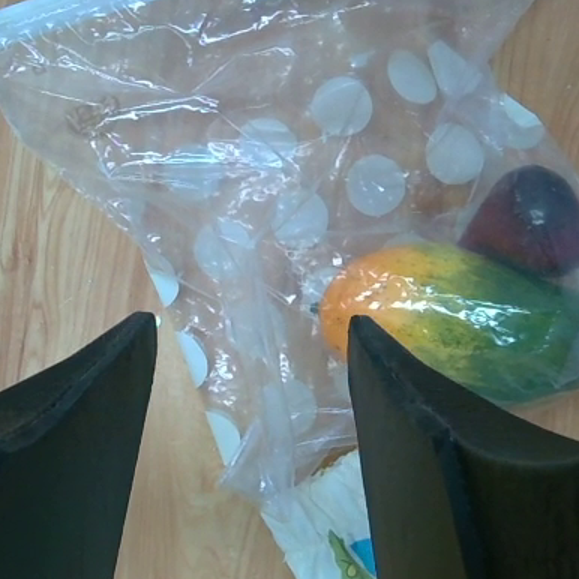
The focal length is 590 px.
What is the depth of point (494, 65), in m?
0.287
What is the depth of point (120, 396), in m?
0.116
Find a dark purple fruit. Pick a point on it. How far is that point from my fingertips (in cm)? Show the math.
Where the fingertips would meet: pixel (249, 329), depth ≈ 14.9 cm
Dark purple fruit: pixel (530, 225), depth ≈ 24.4 cm
Ahead = object depth - fingertip depth = 24.4 - 14.9 = 9.5 cm
Right of the fingertips ≈ 11.4 cm
Down from the fingertips ≈ -3.1 cm
Straight-line distance = √(ahead² + right² + down²) = √(9.5² + 11.4² + (-3.1)²) = 15.2 cm
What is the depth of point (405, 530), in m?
0.087
